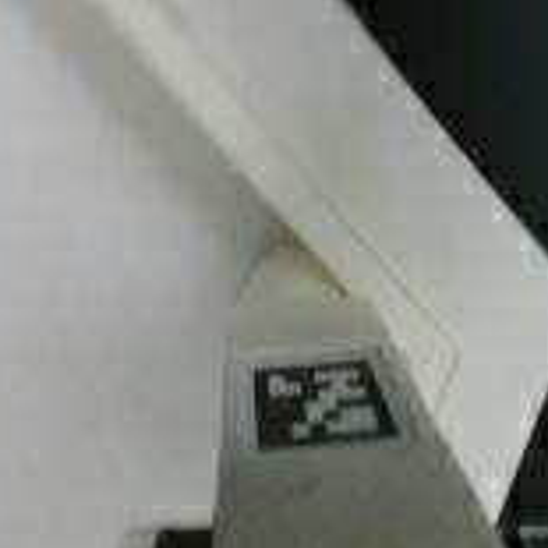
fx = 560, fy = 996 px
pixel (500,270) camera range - 0.12 m
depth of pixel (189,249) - 0.14 m
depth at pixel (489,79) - 0.14 m
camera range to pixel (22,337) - 0.15 m
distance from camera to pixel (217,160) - 0.14 m
